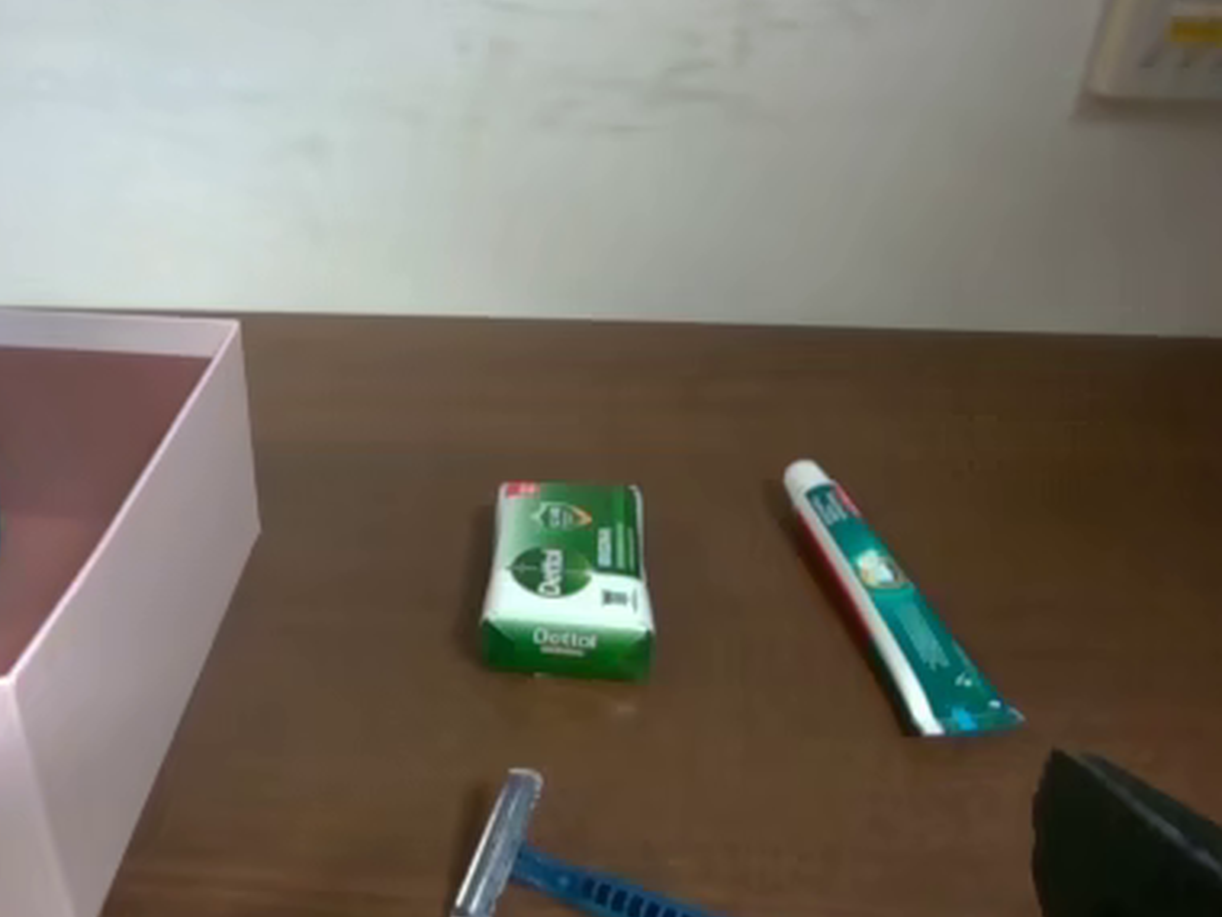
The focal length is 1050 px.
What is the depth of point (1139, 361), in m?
0.601
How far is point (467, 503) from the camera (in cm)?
45.1
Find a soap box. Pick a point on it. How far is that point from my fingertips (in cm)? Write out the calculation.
Where the fingertips would meet: pixel (477, 820), depth ≈ 9.5 cm
Soap box: pixel (564, 606), depth ≈ 34.7 cm
Forward = object depth − fingertip depth = 34.7 − 9.5 = 25.2 cm
Right of the fingertips ≈ 2.8 cm
Down from the fingertips ≈ 2.1 cm
Straight-line distance = √(forward² + right² + down²) = √(25.2² + 2.8² + 2.1²) = 25.4 cm
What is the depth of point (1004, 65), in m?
0.552
